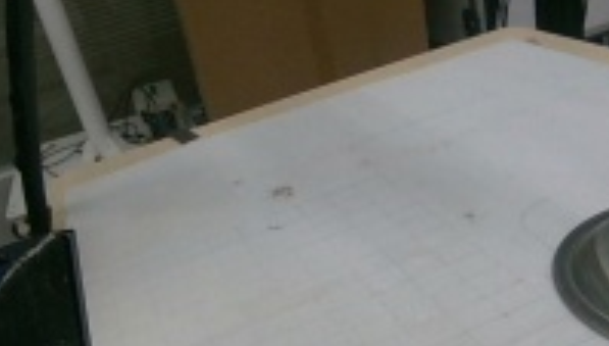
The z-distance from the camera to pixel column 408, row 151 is 54.2cm.
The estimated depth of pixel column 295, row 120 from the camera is 67.1cm.
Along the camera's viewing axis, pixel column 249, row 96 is 218.9cm out.
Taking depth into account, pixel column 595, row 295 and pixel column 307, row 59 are 192.4cm apart.
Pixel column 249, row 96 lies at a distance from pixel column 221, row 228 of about 172.2cm.
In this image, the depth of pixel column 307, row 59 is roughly 219.7cm.
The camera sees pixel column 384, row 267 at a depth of 40.0cm.
